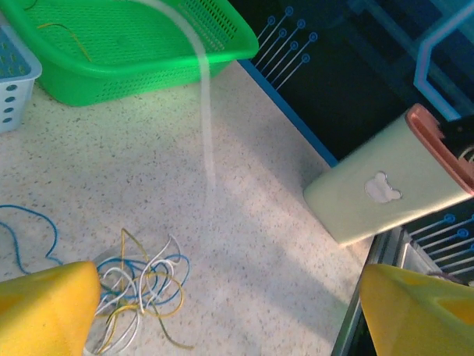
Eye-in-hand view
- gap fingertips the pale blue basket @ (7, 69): 314 mm
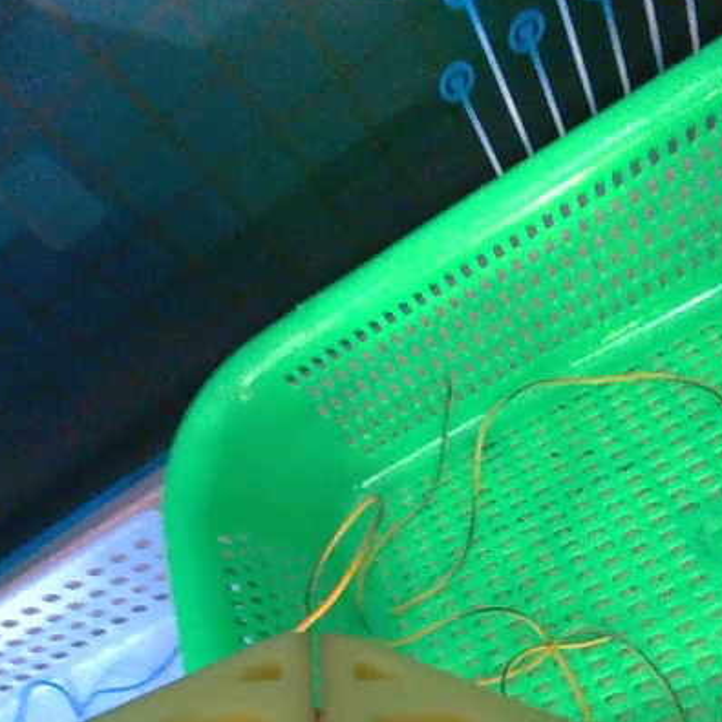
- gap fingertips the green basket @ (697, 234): 281 mm
